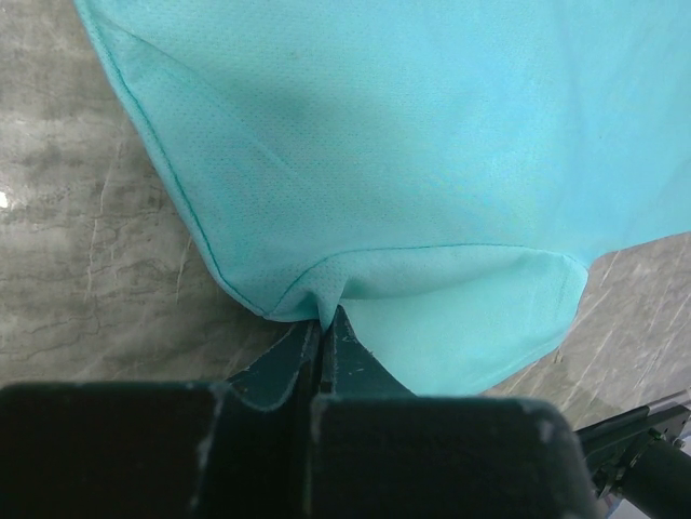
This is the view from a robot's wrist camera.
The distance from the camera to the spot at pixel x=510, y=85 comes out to 6 in.
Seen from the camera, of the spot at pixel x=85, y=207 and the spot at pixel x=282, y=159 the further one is the spot at pixel x=282, y=159.
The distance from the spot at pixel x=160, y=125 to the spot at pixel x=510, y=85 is 5 in.
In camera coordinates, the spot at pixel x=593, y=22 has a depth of 7 in.
